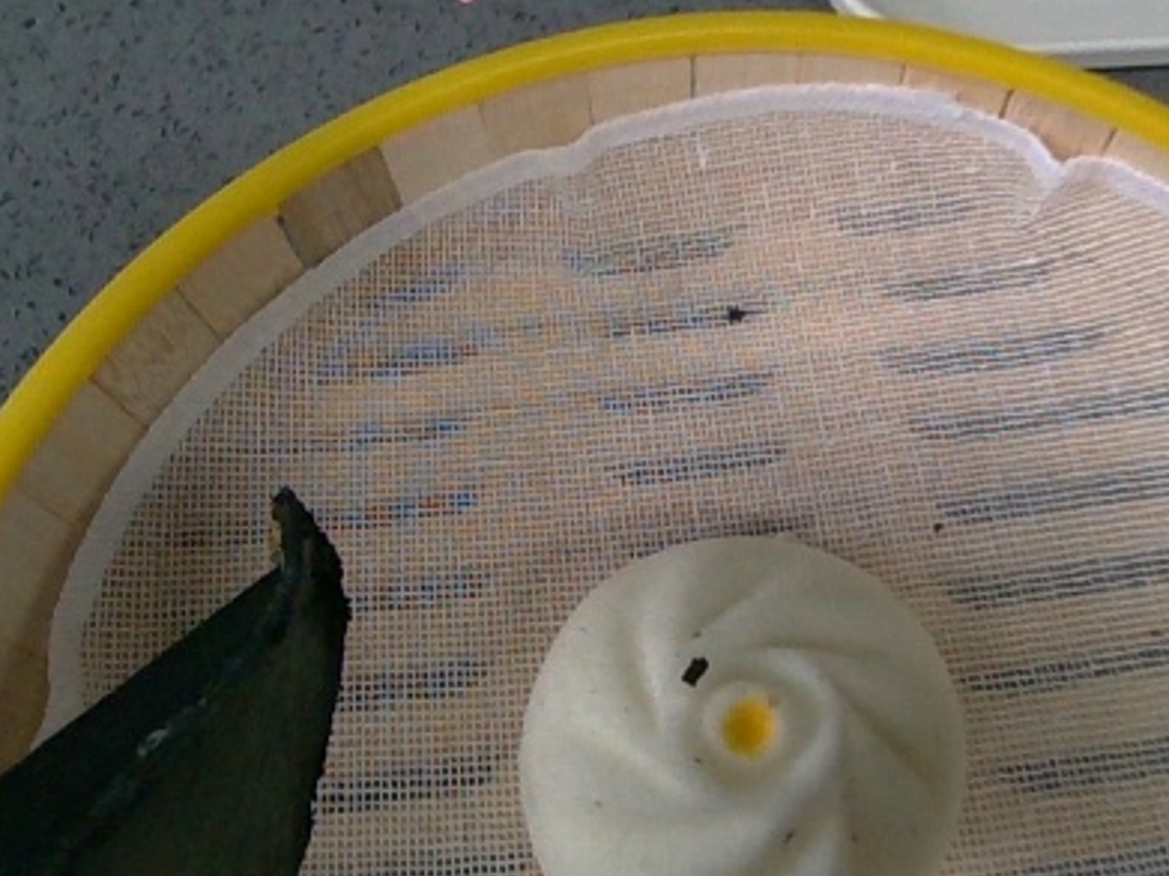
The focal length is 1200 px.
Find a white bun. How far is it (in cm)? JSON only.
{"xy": [736, 769], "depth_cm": 13.6}
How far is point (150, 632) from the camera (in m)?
0.172
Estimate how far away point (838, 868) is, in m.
0.138
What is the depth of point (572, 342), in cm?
20.2
